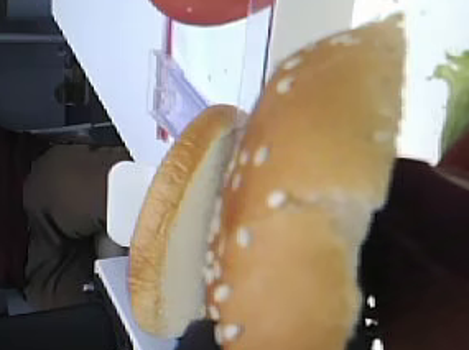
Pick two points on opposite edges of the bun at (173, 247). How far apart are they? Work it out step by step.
Actual size: about 7.7 cm
Opposite edges: (155, 334), (201, 114)
Size in pixels = sqrt((201 - 155)^2 + (334 - 114)^2) = 225 px
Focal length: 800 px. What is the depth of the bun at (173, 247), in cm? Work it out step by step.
Depth = focal length * actual size / size in pixels = 800 * 7.7 / 225 = 27.4 cm
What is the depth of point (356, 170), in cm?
9.8
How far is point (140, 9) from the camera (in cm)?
48.2
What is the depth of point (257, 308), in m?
0.097
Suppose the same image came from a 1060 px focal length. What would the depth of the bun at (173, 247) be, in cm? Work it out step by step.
Depth = focal length * actual size / size in pixels = 1060 * 7.7 / 225 = 36.3 cm
